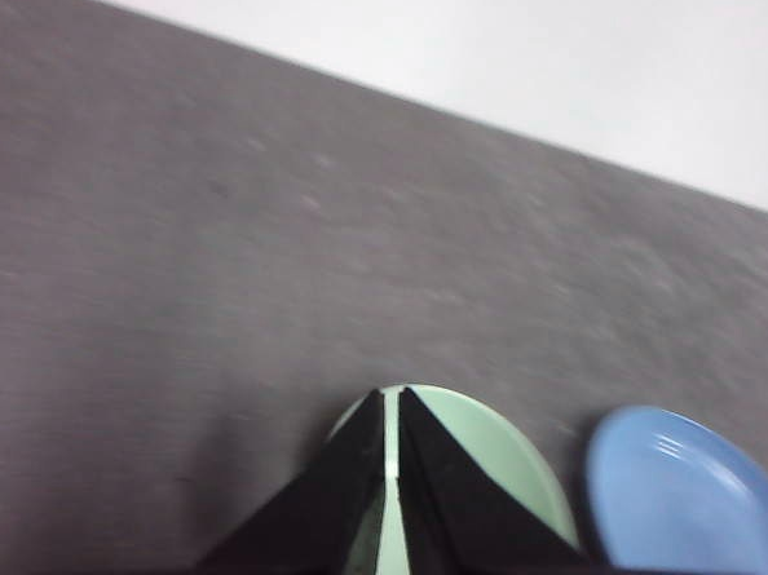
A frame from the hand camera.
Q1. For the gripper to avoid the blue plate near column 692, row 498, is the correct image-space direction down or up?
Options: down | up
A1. up

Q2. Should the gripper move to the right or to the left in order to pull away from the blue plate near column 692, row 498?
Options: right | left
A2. left

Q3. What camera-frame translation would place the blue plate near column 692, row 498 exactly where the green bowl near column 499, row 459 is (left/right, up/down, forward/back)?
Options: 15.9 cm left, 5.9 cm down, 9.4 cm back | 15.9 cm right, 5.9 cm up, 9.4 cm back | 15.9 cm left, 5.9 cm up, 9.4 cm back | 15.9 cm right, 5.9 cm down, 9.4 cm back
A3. 15.9 cm left, 5.9 cm up, 9.4 cm back

